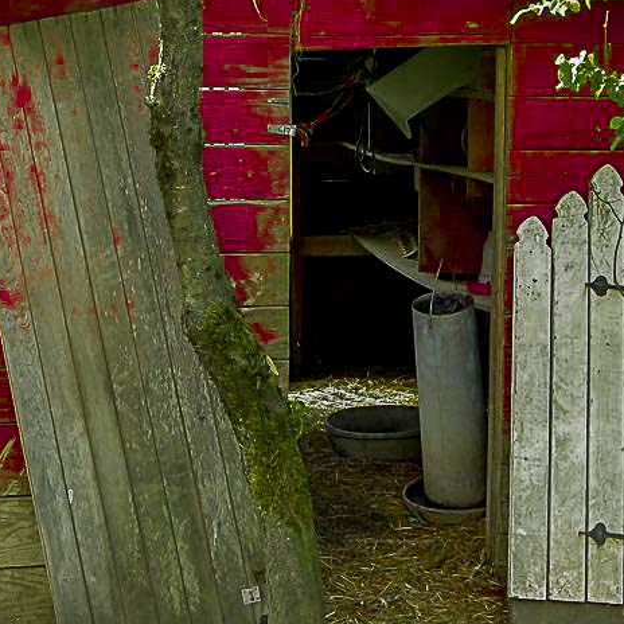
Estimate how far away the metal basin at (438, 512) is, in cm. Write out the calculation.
Endpoints: (404, 485), (479, 519)
Actual span ≈ 39.4 cm
Span in pixels = √((479 - 404)² + (519 - 485)²) = 82 px
Focal length ≈ 1250 px
Distance = focal length × actual span / span in pixels = 1250 × 39.4 / 82 = 600.6 cm
